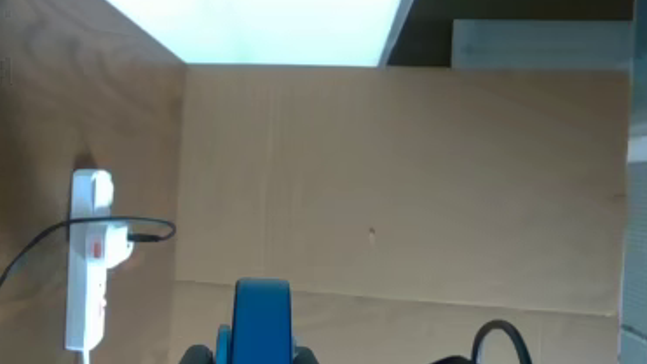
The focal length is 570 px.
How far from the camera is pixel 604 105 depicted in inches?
38.47

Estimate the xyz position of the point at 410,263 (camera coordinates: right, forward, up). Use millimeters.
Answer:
(147, 1013, -142)

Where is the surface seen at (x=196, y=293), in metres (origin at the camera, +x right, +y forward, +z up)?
(-0.237, 1.030, -0.206)

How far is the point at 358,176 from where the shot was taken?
1.021 m

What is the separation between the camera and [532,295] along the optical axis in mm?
998

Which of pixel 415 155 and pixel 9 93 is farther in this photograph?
pixel 415 155

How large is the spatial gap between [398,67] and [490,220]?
30.8cm

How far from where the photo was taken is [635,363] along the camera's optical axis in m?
3.199

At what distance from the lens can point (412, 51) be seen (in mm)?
1004

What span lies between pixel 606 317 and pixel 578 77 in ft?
1.308

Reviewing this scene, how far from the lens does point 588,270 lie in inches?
38.96

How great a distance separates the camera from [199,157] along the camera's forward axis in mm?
1035

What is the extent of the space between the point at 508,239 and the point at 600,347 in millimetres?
228

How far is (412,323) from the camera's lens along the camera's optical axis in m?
1.011

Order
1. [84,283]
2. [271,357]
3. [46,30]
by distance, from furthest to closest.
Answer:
[84,283], [46,30], [271,357]

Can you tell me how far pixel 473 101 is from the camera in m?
1.005

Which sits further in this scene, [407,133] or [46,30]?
[407,133]

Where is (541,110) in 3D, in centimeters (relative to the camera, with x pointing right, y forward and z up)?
(35.9, 99.1, 12.0)

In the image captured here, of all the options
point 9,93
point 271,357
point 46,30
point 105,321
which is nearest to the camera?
point 271,357

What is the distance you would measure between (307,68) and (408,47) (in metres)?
0.180

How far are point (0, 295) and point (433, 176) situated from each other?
0.724 meters

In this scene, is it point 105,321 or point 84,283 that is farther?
point 105,321

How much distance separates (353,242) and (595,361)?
43.9 cm
